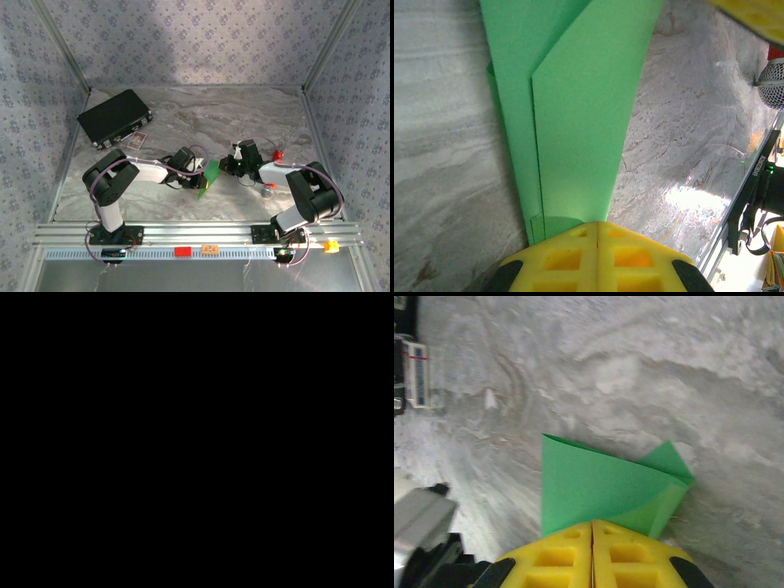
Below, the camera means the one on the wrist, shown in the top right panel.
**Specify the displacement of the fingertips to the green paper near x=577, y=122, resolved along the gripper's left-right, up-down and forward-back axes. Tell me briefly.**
I'd say 0.6 centimeters left, 4.7 centimeters up and 0.0 centimeters back.

